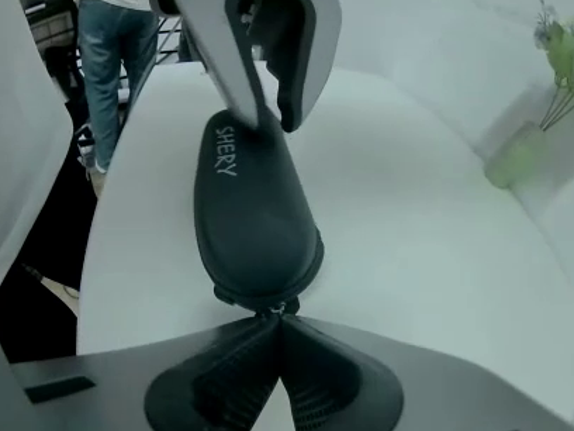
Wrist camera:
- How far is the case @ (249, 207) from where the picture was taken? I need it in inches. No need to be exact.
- 5in
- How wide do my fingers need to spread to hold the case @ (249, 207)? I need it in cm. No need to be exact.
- 7cm
